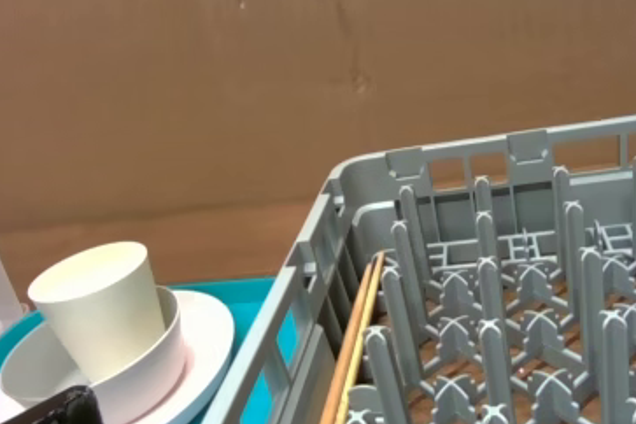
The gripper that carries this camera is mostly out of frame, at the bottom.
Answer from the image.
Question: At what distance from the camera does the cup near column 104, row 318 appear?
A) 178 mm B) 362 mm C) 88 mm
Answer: B

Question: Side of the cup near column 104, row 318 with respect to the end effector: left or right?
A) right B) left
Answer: B

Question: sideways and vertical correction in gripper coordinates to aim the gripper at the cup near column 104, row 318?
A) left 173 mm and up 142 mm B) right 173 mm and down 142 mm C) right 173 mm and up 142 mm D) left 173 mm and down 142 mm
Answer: D

